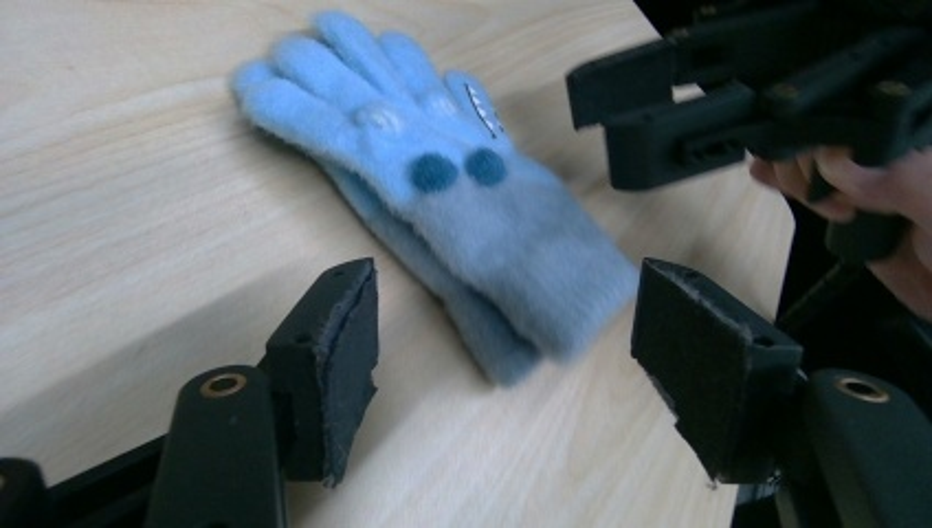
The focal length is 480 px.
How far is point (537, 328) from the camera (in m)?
0.130
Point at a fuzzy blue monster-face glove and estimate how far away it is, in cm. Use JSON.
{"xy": [396, 126], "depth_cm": 13.6}
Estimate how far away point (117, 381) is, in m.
0.095
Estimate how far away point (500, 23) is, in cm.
24.6
